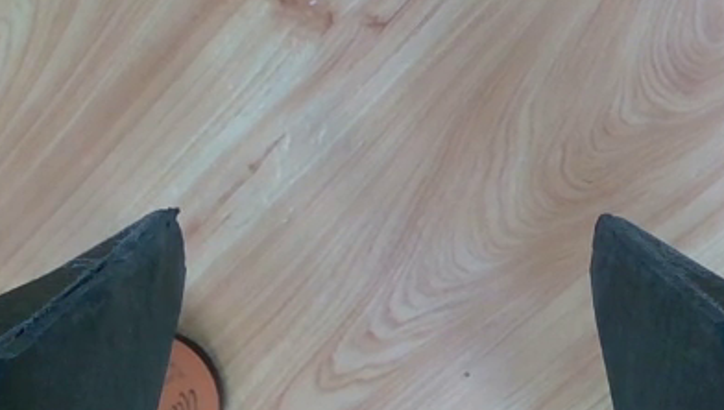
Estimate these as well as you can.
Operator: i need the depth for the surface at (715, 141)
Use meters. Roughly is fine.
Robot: About 0.28 meters from the camera.
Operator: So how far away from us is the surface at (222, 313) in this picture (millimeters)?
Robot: That's 338 millimeters.
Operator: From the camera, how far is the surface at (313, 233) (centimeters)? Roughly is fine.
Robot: It's 32 centimeters away.
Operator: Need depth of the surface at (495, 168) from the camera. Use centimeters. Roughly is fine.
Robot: About 30 centimeters.
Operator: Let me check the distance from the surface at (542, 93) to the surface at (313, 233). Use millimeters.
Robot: They're about 106 millimeters apart.
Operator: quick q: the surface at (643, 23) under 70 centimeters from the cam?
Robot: yep
